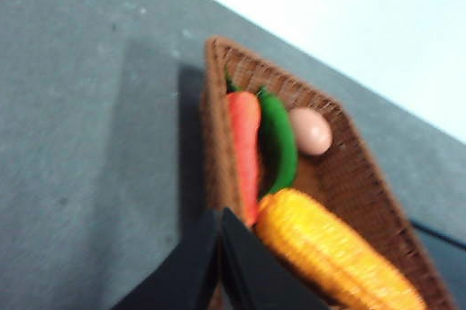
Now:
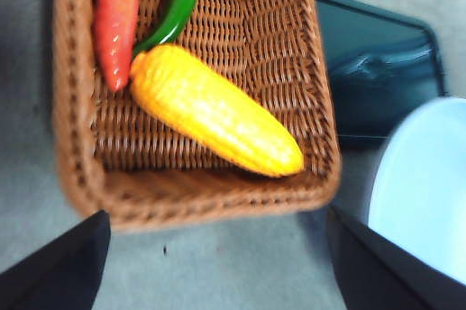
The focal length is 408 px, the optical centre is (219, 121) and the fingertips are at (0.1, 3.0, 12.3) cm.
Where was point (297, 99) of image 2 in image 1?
[398, 262]
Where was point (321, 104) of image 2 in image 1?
[424, 264]
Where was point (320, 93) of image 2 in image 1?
[420, 254]
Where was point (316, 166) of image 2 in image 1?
out of view
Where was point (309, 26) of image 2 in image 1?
[390, 202]
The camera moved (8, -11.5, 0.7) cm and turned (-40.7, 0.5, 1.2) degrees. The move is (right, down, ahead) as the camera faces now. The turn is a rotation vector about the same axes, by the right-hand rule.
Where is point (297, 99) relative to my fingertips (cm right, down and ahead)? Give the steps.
Match in image 1: (398, 262)
Lens distortion: small
Corrected for the turn = (398, 262) rotated by (40.7, -0.5, -1.2) degrees = (397, -45)
Shift in y = -45 - 99 = -144 px
Pixels from centre = -45 - 121 = -166 px
Depth = (focal length * move down - pixels from centre * move ahead) / shift = (408 * (-11.5) - (-166) * 0.7) / (-144) = (-4692 - (-116.2)) / (-144) = -4575.8 / (-144) = 31.8 cm
Right of the camera = (x - centre x) * depth / focal length = (297 - 219) * 31.8 / 408 = 6.1 cm
Down from the camera = (y - centre y) * depth / focal length = (99 - 121) * 31.8 / 408 = -1.7 cm
Offset = (right, down, depth) - fingertips = (6.1, -1.7, 31.8) - (0.1, 3.0, 12.3) = (6.0, -4.7, 19.5) cm
Between the fingers? no
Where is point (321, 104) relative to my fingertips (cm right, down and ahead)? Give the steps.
Match in image 1: (424, 264)
Lens distortion: small
Corrected for the turn = (424, 264) rotated by (40.7, -0.5, -1.2) degrees = (423, -43)
Shift in y = -43 - 104 = -147 px
Pixels from centre = -43 - 121 = -164 px
Depth = (focal length * move down - pixels from centre * move ahead) / shift = (408 * (-11.5) - (-164) * 0.7) / (-147) = (-4692 - (-114.8)) / (-147) = -4577.2 / (-147) = 31.1 cm
Right of the camera = (x - centre x) * depth / focal length = (321 - 219) * 31.1 / 408 = 7.8 cm
Down from the camera = (y - centre y) * depth / focal length = (104 - 121) * 31.1 / 408 = -1.3 cm
Offset = (right, down, depth) - fingertips = (7.8, -1.3, 31.1) - (0.1, 3.0, 12.3) = (7.7, -4.3, 18.8) cm
Between the fingers? no
